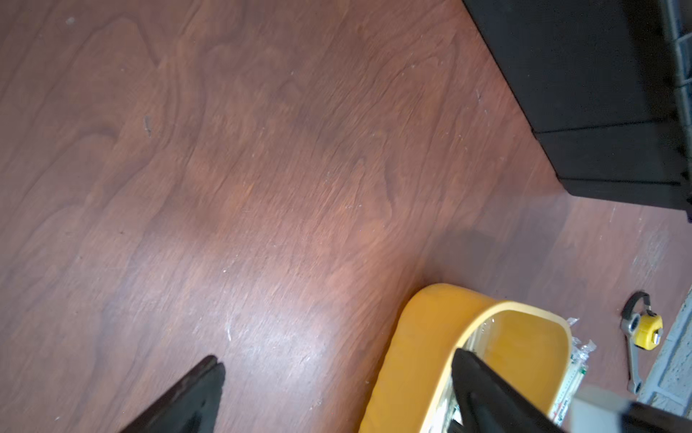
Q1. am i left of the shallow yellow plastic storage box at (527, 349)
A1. yes

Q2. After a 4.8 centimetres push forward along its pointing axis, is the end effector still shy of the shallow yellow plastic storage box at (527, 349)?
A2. yes

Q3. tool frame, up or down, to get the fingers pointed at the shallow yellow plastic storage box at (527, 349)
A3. down

